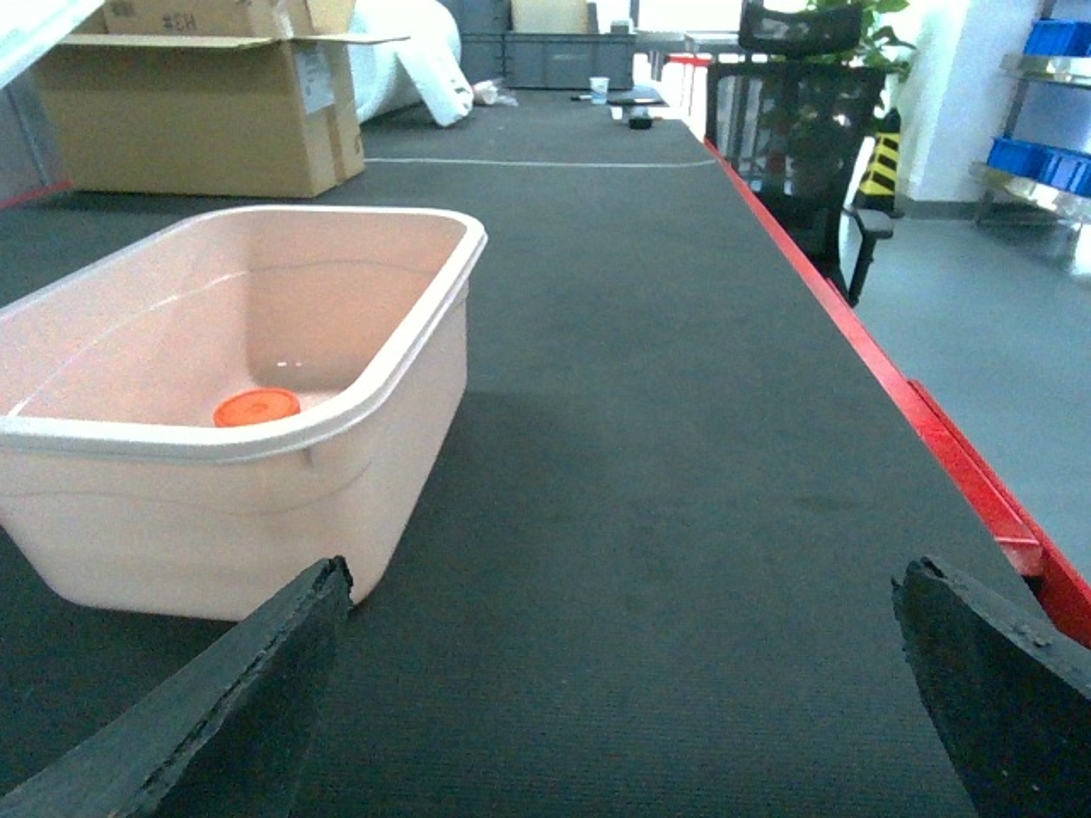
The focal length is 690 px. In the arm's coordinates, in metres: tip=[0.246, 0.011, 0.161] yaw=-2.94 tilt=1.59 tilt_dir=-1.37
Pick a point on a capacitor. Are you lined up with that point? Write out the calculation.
Capacitor: at (258, 406)
Spot straight below the gripper: below the image
Gap right in the image: about -0.187 m
Gap up in the image: about 0.277 m
Image right, in the arm's axes = (cos(yaw), sin(yaw)) = (cos(-2.94), sin(-2.94)) = (-0.980, -0.200)
Image up, in the arm's axes = (-sin(yaw), cos(yaw)) = (0.200, -0.980)
Move = gap right * image right + gap up * image up = -0.187 * (-0.980, -0.200) + 0.277 * (0.200, -0.980) = (0.239, -0.234) m
New position = tip + move = (0.246, 0.011) + (0.239, -0.234) = (0.485, -0.223) m
Distance to move = sqrt(0.239^2 + (-0.234)^2) = 0.334 m
Lined up (within 0.02 m)? 0.334 >= 0.02, so no
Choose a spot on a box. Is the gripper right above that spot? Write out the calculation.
Box: at (409, 324)
Spot straight below the gripper: below the image
Gap right in the image: about -0.086 m
Gap up in the image: about 0.249 m
Image right, in the arm's axes = (cos(yaw), sin(yaw)) = (cos(-2.94), sin(-2.94)) = (-0.980, -0.200)
Image up, in the arm's axes = (-sin(yaw), cos(yaw)) = (0.200, -0.980)
Move = gap right * image right + gap up * image up = -0.086 * (-0.980, -0.200) + 0.249 * (0.200, -0.980) = (0.134, -0.227) m
New position = tip + move = (0.246, 0.011) + (0.134, -0.227) = (0.380, -0.216) m
Distance to move = sqrt(0.134^2 + (-0.227)^2) = 0.264 m
Lined up (within 0.02 m)? 0.264 >= 0.02, so no
